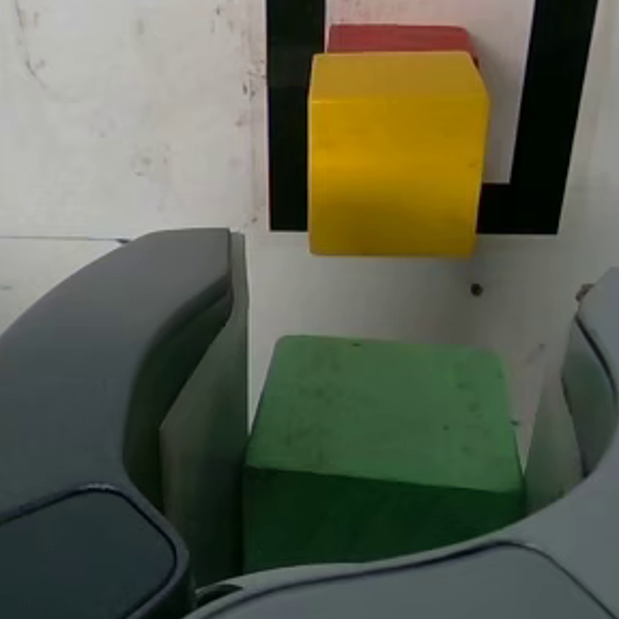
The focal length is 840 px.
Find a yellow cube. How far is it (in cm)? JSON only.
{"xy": [394, 119], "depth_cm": 19.4}
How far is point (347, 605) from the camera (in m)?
0.063
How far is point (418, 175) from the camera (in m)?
0.200
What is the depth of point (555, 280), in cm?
29.1
